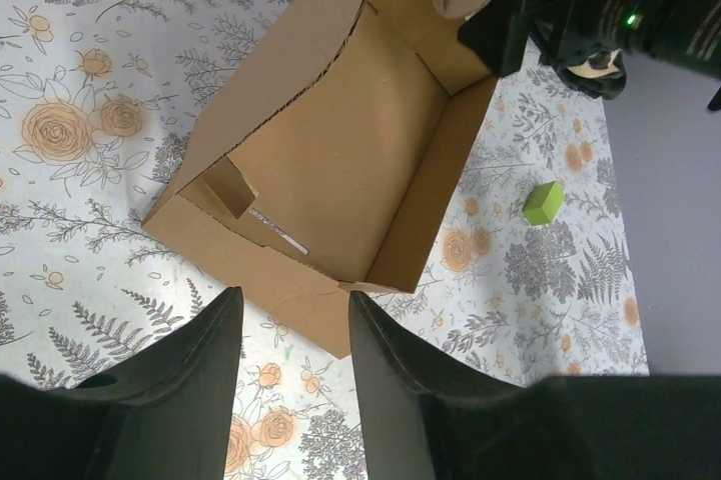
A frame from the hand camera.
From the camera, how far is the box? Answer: 35.3 centimeters
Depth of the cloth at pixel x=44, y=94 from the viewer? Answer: 27.0 centimeters
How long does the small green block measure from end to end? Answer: 5.7 centimeters
